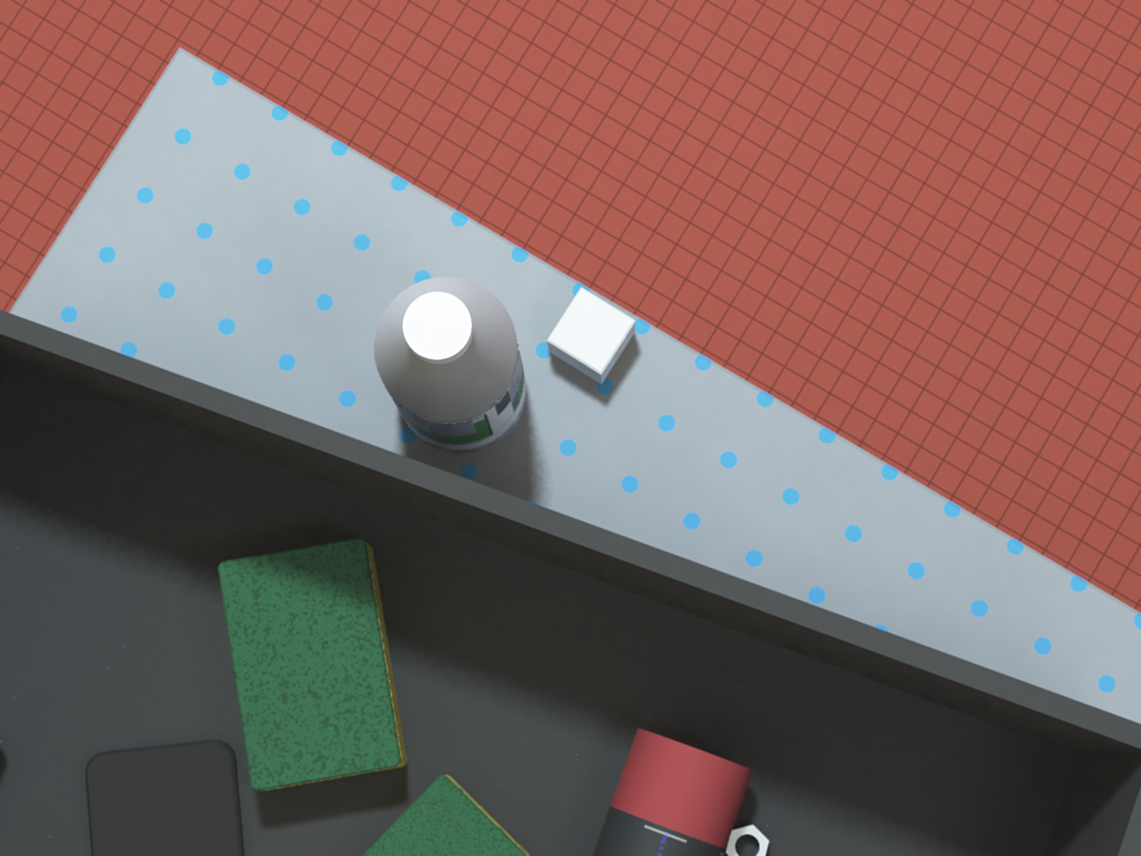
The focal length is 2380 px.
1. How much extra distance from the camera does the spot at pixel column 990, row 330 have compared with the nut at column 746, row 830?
Along the optical axis, the spot at pixel column 990, row 330 is offset behind the nut at column 746, row 830 by 0.986 m.
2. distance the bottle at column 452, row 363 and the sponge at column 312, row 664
Taking depth into account, the bottle at column 452, row 363 and the sponge at column 312, row 664 are 0.190 m apart.
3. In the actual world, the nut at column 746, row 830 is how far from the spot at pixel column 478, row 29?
The Euclidean distance from the nut at column 746, row 830 to the spot at pixel column 478, row 29 measures 1.193 m.
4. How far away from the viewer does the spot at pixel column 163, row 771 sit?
The distance between the lens and the spot at pixel column 163, row 771 is 1.192 m.
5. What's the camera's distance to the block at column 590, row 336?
The distance between the camera and the block at column 590, row 336 comes out to 1.199 m.
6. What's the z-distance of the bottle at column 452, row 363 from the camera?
The distance from the camera to the bottle at column 452, row 363 is 1.069 m.
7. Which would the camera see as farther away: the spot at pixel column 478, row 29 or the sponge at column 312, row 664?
Of the spot at pixel column 478, row 29 and the sponge at column 312, row 664, the one with the larger depth is the spot at pixel column 478, row 29.
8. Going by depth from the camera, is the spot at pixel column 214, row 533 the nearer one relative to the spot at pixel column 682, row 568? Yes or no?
No.
